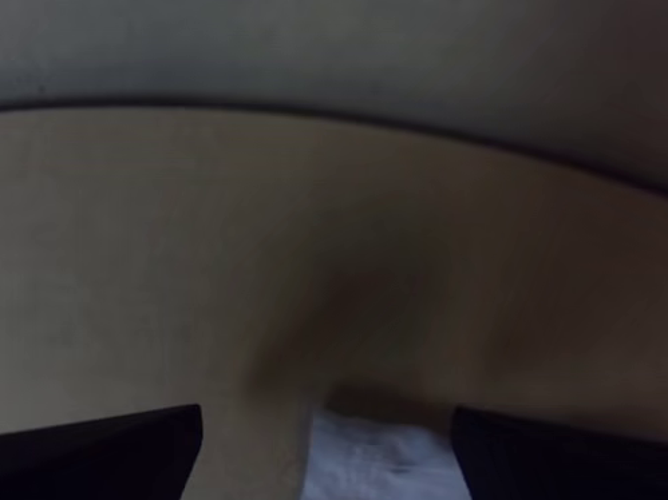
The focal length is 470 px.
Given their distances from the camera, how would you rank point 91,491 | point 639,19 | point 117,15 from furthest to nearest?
point 117,15
point 639,19
point 91,491

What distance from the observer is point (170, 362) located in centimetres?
13.2

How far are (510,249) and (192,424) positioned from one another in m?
0.12

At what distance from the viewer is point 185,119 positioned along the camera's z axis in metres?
0.17

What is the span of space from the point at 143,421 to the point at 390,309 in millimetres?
87

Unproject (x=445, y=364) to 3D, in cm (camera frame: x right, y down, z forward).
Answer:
(3.5, 3.5, 13.9)

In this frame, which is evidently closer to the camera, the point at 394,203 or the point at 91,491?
the point at 91,491

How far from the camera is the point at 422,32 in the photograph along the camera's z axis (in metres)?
0.14

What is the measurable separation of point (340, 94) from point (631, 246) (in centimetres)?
13.4

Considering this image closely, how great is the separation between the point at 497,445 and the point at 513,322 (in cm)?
7.1

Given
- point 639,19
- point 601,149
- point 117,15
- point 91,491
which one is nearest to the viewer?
point 91,491

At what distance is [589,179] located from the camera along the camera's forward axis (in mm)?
175

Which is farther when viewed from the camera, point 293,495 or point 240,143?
point 240,143

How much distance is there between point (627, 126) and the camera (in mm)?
159

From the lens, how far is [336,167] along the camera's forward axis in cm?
16.4

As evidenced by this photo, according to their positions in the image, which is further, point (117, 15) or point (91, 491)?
point (117, 15)

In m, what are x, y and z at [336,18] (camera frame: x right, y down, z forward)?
(0.001, -0.079, 0.142)

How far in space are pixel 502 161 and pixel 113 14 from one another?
0.16m

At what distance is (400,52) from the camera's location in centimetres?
15.2

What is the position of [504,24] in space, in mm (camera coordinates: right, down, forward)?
(56, -76, 133)

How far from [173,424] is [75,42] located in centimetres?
15.6

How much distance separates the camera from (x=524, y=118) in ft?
0.55

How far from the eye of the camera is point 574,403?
0.14m
